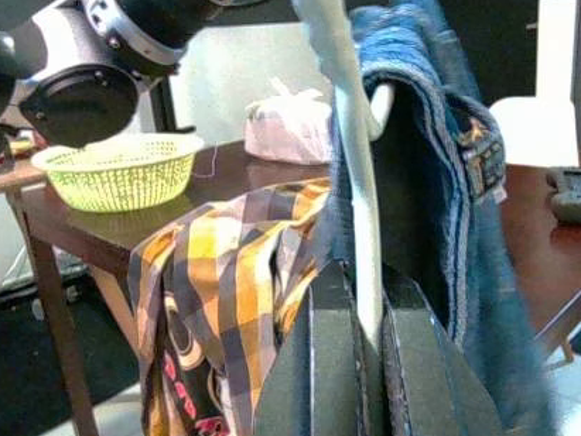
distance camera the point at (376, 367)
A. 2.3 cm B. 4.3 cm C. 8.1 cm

C.

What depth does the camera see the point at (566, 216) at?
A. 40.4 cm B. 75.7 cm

B.

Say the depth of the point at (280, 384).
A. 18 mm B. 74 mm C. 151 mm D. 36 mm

B.

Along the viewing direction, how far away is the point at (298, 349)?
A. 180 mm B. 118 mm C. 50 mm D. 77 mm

D.

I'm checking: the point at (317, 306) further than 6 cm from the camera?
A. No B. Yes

B.

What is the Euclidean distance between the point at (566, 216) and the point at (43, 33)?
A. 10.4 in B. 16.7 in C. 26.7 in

C.

